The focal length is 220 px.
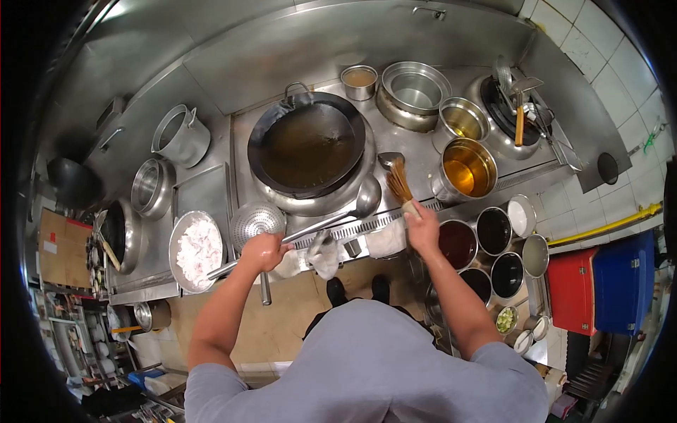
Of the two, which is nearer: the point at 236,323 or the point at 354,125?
the point at 236,323

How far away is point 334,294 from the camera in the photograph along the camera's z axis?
4.856 ft

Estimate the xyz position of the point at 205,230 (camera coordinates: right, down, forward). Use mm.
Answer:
(-579, 88, 736)

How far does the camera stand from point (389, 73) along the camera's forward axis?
2.924 ft

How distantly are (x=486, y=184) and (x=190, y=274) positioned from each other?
1241 millimetres

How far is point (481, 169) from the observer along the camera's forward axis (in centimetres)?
72.0

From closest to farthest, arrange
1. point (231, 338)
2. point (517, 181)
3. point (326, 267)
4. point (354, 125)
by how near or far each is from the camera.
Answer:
1. point (231, 338)
2. point (326, 267)
3. point (354, 125)
4. point (517, 181)

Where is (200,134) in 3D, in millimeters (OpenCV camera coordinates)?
(-728, -367, 835)

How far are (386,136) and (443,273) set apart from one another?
2.281 ft

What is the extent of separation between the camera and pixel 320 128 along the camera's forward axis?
0.803 meters

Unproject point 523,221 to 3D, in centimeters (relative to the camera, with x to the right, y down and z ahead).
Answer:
(74.1, 5.4, 70.2)

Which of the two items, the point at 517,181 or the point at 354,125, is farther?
the point at 517,181

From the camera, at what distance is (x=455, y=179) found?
0.825 m

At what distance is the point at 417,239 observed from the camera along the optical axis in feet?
1.805

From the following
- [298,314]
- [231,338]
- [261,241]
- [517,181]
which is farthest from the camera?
[298,314]

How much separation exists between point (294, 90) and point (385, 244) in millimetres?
722

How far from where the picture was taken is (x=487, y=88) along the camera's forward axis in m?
0.846

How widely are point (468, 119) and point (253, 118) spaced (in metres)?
1.121

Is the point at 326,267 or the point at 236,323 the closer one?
the point at 236,323

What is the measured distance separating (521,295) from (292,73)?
156.7cm

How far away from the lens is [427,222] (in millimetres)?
566

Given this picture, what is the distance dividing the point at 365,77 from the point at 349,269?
1224 millimetres

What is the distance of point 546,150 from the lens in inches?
37.46
